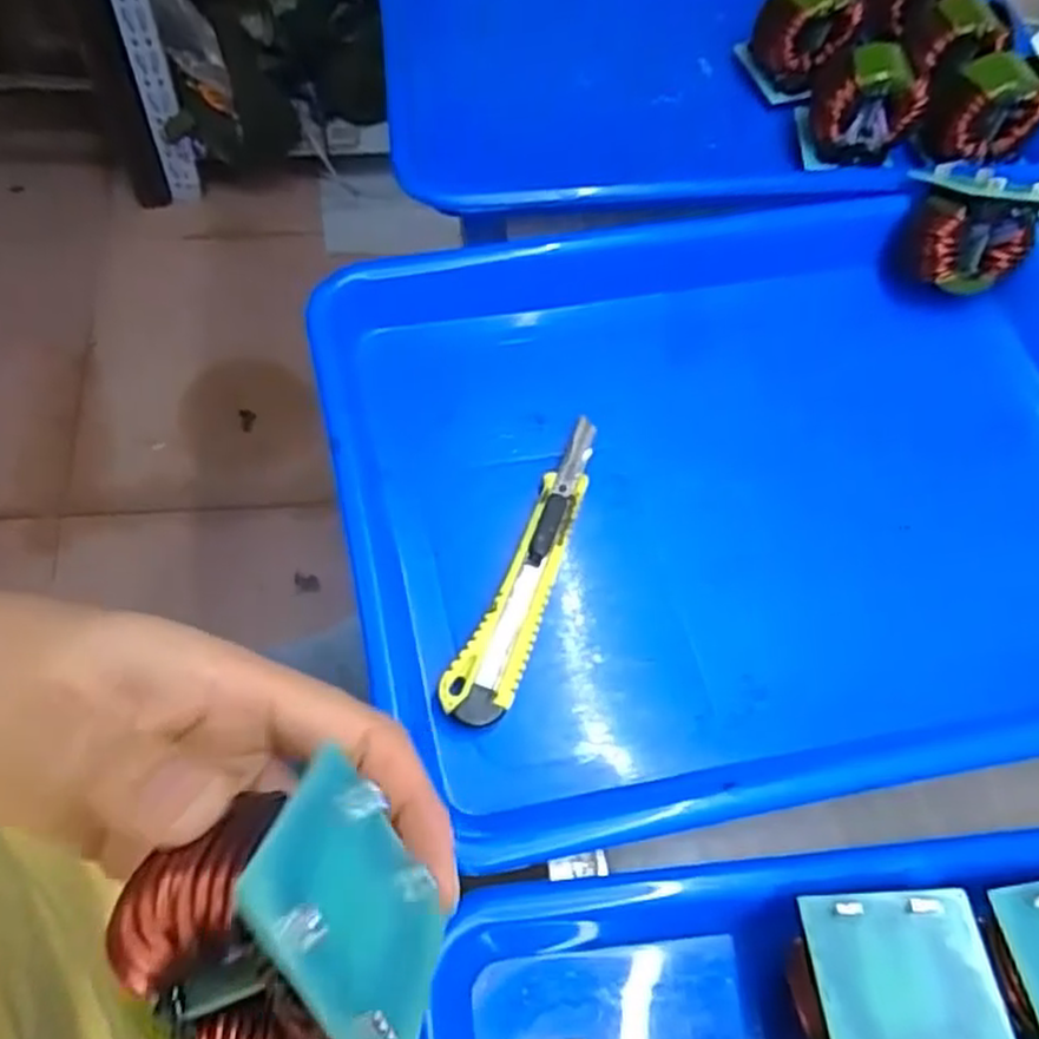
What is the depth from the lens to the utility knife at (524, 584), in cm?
32.9
